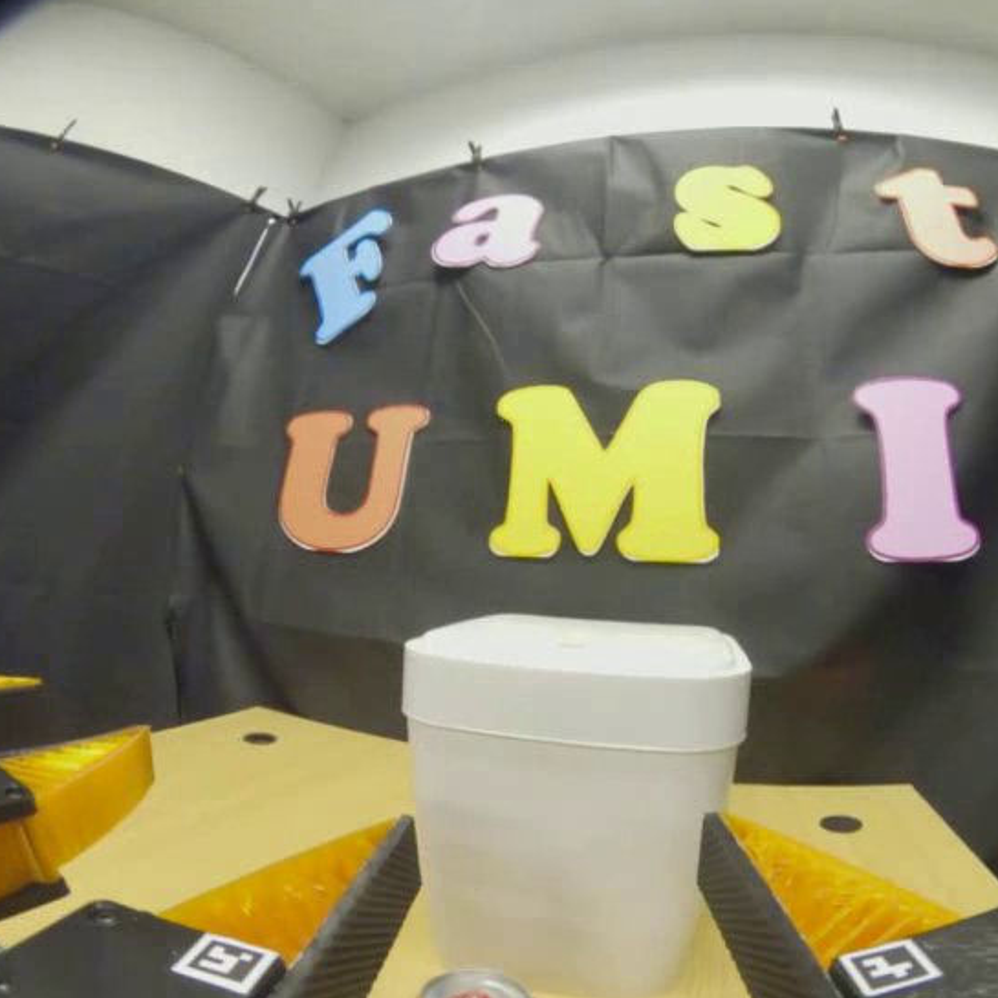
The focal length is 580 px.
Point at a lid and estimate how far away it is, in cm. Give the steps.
Position in the image: (577, 661)
Endpoints: (403, 671), (748, 693)
Apparent size = √((748 − 403)² + (693 − 671)²) = 346 px
Physical size ≈ 19.2 cm
Depth = focal length × physical size / apparent size = 580 × 19.2 / 346 = 32.2 cm
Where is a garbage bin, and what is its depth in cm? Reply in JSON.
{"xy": [572, 806], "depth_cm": 29.8}
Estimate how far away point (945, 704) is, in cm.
67.8
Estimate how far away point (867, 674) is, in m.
0.721
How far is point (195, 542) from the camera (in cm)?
103.3
